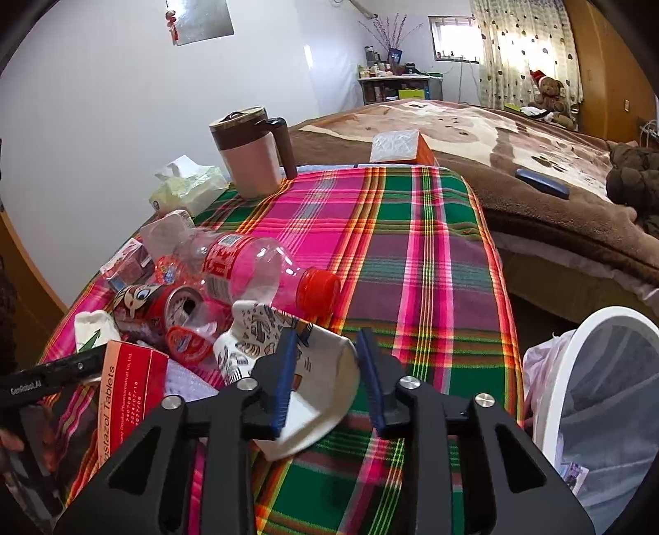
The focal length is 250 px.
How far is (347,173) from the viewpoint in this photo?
0.352 metres

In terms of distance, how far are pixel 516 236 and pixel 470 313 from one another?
13.65 inches

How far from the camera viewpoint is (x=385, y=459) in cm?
10.3

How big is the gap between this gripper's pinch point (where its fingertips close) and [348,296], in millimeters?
66

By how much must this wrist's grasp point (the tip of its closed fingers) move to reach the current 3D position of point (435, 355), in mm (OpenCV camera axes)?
(68, 14, 11)

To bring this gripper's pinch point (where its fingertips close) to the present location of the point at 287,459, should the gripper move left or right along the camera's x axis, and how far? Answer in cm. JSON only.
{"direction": "left", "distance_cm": 2.1}

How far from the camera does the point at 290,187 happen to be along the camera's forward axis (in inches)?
14.43

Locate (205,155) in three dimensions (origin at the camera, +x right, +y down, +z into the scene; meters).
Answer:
(-0.651, -0.656, 1.189)

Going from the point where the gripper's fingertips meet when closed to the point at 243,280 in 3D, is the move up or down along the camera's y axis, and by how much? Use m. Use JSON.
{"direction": "up", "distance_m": 0.032}

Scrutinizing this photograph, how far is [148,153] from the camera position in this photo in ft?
3.046

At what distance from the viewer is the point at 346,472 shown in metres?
0.102

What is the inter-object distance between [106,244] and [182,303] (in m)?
1.239

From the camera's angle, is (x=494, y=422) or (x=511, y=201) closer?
(x=494, y=422)

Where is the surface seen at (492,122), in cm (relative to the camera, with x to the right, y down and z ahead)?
(80.9, -72.4, 84.9)

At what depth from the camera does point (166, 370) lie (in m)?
0.126

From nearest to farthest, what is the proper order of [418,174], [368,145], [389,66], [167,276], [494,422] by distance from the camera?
[494,422] < [167,276] < [418,174] < [368,145] < [389,66]

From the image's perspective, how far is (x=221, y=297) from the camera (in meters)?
0.166

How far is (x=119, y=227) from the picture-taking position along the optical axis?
94.5 cm

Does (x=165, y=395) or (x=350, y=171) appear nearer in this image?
(x=165, y=395)

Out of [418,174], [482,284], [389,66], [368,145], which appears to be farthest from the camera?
[389,66]

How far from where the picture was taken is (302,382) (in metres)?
0.118

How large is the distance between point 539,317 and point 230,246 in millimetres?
607

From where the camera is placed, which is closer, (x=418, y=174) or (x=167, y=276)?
(x=167, y=276)

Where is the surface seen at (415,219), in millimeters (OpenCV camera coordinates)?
(96, -56, 248)

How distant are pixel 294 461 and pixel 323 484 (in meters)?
0.021

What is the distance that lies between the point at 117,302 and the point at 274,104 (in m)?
1.666

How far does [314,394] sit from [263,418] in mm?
52
